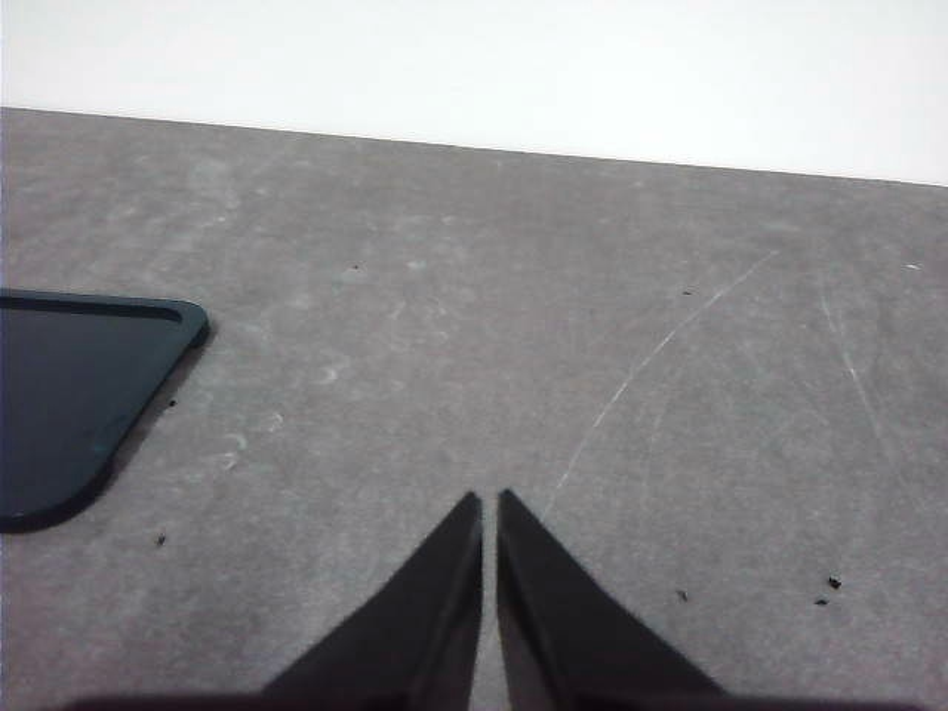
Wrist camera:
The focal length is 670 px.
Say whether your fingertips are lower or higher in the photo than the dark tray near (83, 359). The fingertips are lower in the photo.
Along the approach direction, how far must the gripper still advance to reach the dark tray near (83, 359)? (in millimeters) Roughly 206 millimeters.
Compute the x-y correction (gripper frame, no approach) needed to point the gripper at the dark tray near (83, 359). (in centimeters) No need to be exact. The alignment correction needed for the dark tray near (83, 359) in the end effector's frame is 20 centimeters to the left and 5 centimeters down.
